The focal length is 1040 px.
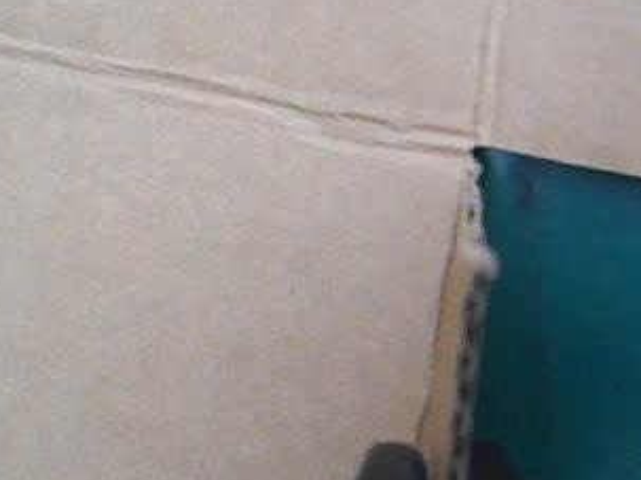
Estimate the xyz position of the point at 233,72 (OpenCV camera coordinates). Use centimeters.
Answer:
(-1.5, -2.8, 18.0)

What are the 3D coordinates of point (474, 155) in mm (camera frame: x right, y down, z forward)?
(24, -13, 164)

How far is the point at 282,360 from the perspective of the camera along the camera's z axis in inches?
7.12

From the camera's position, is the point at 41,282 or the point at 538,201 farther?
the point at 41,282

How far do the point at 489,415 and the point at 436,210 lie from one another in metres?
0.034

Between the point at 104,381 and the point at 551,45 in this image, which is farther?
the point at 104,381

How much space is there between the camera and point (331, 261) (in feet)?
0.575

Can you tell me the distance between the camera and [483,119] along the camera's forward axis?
6.44 inches

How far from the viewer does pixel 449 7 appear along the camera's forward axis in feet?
0.539

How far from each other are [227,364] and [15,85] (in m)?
0.063

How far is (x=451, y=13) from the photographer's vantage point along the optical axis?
0.164m

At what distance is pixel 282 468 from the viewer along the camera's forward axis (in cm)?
18.4

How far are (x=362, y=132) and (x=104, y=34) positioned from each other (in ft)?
0.164

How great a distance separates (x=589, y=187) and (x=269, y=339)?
0.199ft

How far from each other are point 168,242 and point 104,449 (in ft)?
0.135

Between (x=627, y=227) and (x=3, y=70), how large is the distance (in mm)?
113

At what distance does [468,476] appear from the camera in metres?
0.107

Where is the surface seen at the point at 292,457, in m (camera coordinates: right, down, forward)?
(-0.005, 0.038, 0.183)

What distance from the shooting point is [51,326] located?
0.197 meters

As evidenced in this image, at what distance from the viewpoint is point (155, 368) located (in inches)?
7.48
